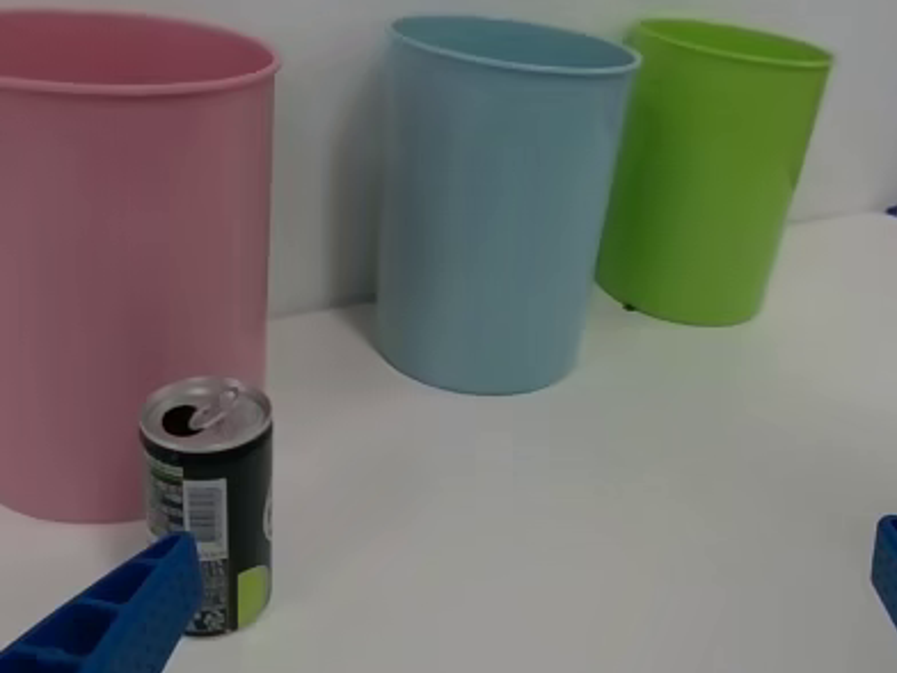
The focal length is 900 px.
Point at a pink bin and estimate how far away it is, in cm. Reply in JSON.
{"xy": [117, 259], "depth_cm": 38.9}
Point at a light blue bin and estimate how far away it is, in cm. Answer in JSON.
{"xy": [490, 204], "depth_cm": 54.5}
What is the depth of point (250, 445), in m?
0.36
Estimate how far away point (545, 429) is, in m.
0.58
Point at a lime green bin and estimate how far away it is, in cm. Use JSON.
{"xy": [708, 168], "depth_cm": 69.4}
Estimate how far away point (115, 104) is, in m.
0.36
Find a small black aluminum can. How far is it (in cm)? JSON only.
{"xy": [211, 504], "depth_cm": 36.0}
